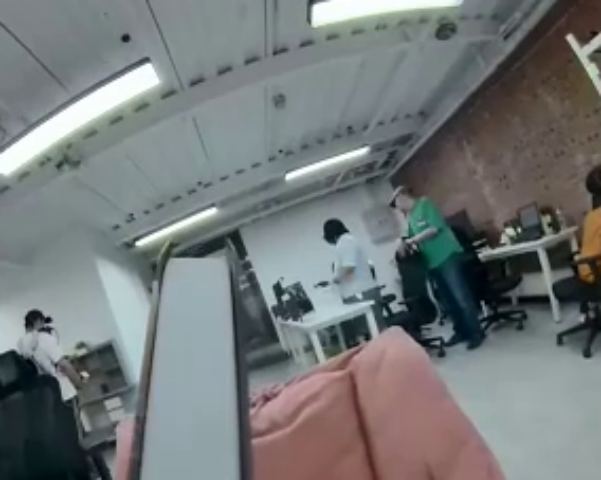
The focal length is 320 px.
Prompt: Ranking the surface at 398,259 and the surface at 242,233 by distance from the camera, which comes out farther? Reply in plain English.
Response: Between the surface at 398,259 and the surface at 242,233, the object deeper in the scene is the surface at 242,233.

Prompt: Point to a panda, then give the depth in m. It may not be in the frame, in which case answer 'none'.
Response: none

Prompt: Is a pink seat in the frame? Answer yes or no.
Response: Yes.

